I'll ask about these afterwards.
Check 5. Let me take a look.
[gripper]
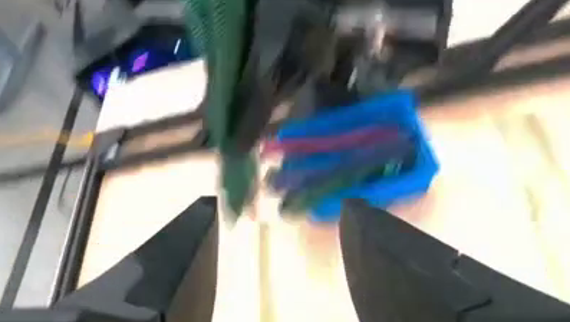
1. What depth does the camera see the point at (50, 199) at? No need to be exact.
Its depth is about 191 cm.
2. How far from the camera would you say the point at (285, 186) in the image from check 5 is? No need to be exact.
48 cm or so.
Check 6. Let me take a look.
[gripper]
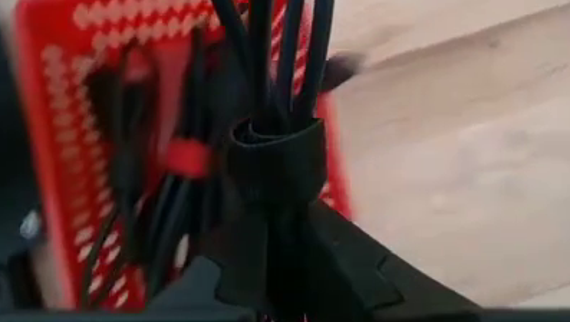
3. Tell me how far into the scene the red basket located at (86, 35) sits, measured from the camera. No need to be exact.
It's about 19 cm away.
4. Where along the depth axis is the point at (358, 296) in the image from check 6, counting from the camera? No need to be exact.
Roughly 7 cm.
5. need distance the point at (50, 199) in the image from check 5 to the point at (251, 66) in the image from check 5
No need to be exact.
Roughly 196 cm.
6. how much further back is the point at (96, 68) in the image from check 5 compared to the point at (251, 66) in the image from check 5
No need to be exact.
The point at (96, 68) in the image from check 5 sits 91 cm further back.
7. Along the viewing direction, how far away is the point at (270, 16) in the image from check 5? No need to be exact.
Approximately 23 cm.
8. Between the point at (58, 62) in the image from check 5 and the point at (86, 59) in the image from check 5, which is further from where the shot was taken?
It's the point at (58, 62) in the image from check 5.
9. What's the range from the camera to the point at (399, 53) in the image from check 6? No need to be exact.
The point at (399, 53) in the image from check 6 sits about 24 cm away.
